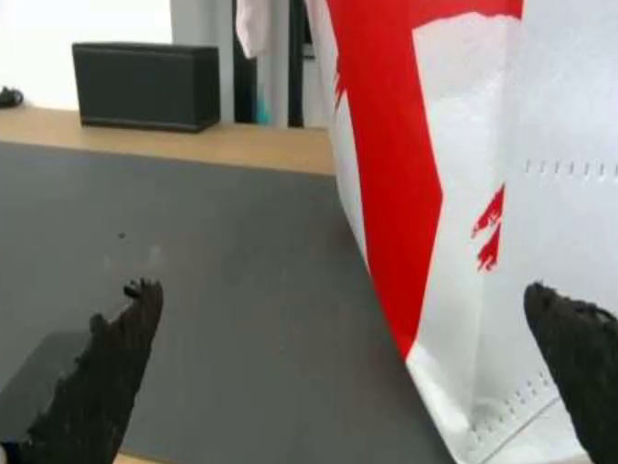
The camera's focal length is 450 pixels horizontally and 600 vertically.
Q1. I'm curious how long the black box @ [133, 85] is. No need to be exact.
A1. roughly 226 millimeters

